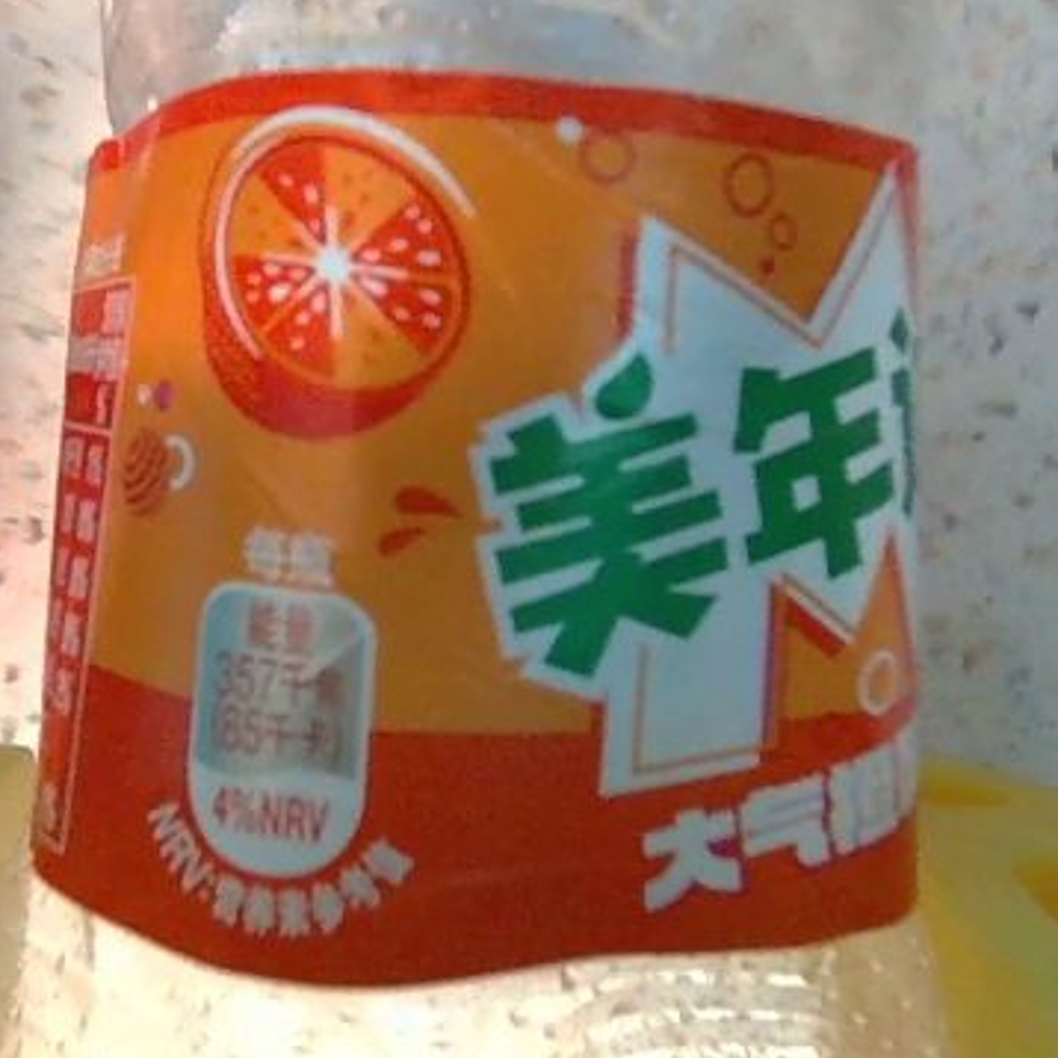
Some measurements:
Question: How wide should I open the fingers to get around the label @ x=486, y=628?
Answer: 0.050 meters

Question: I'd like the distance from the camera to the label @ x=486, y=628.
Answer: 0.059 meters

